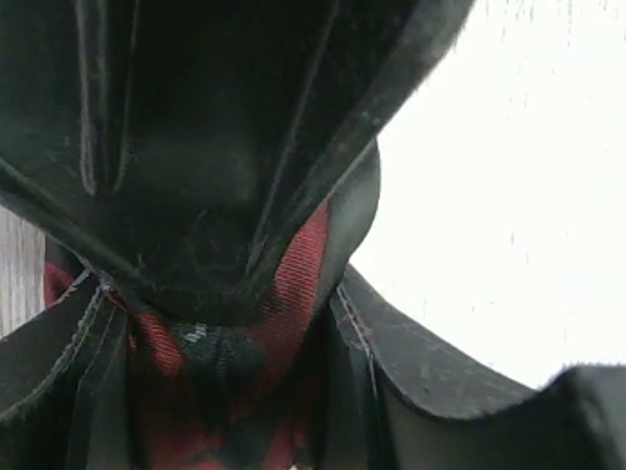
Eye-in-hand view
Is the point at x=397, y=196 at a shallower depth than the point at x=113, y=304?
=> nope
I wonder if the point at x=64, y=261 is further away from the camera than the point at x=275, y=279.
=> yep
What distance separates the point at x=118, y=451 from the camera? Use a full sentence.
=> The point at x=118, y=451 lies at roughly 10.7 centimetres from the camera.
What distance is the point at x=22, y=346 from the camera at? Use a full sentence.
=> The camera is separated from the point at x=22, y=346 by 8.9 centimetres.
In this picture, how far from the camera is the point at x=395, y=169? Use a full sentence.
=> The z-distance from the camera to the point at x=395, y=169 is 16.6 centimetres.
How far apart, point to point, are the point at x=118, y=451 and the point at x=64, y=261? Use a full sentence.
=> The distance of the point at x=118, y=451 from the point at x=64, y=261 is about 5.9 centimetres.
